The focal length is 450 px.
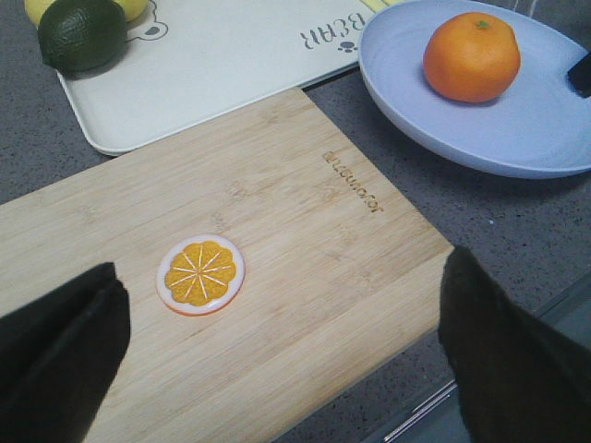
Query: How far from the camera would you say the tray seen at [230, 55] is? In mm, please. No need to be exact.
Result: 473 mm
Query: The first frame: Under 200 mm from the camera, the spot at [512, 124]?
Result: no
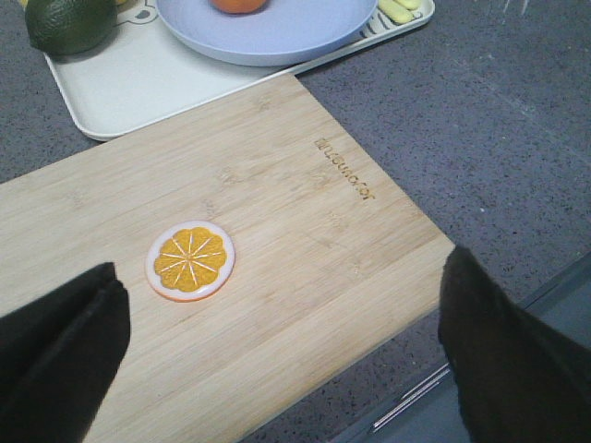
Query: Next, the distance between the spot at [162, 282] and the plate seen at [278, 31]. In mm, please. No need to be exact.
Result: 303 mm
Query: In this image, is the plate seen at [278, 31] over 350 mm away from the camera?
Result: yes
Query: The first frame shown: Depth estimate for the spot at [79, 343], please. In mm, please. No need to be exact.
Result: 81 mm
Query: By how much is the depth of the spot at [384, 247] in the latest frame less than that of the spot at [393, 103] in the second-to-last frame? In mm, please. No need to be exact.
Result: 102 mm
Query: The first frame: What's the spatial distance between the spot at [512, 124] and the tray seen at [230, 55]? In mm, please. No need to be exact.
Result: 280 mm
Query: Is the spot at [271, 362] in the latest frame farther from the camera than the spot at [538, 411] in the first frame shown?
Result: yes
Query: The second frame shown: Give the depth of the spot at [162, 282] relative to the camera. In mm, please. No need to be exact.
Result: 288 mm
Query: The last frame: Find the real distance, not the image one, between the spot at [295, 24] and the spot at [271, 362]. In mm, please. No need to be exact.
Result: 356 mm
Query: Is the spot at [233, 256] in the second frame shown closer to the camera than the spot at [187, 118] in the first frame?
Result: yes
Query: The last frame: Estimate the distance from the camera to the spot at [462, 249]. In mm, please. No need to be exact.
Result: 101 mm
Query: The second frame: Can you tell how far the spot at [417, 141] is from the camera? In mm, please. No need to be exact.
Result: 382 mm
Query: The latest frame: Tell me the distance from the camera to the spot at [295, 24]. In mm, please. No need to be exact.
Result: 482 mm
